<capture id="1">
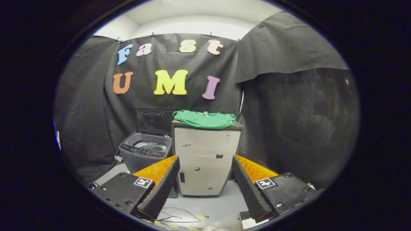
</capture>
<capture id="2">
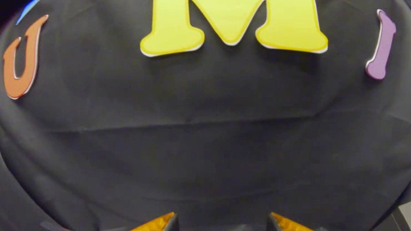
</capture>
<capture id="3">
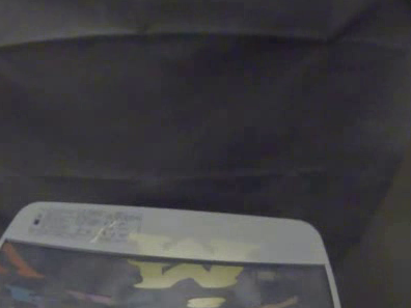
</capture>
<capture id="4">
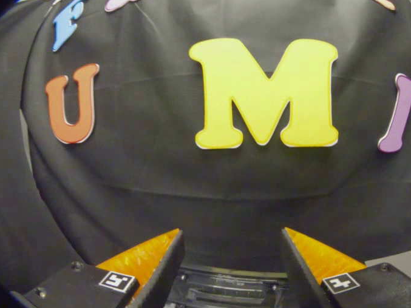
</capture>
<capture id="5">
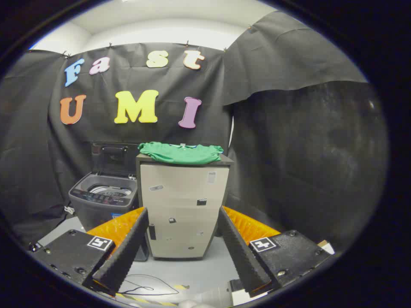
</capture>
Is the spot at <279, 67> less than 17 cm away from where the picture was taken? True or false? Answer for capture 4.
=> False.
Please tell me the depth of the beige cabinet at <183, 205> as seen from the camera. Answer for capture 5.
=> 53.6 cm.
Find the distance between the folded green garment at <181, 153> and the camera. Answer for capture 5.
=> 56.4 cm.
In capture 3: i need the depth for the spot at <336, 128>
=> 67.5 cm.
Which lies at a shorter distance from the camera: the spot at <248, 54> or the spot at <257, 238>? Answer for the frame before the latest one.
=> The spot at <248, 54>.
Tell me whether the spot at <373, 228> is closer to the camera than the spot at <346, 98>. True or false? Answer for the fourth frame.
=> False.
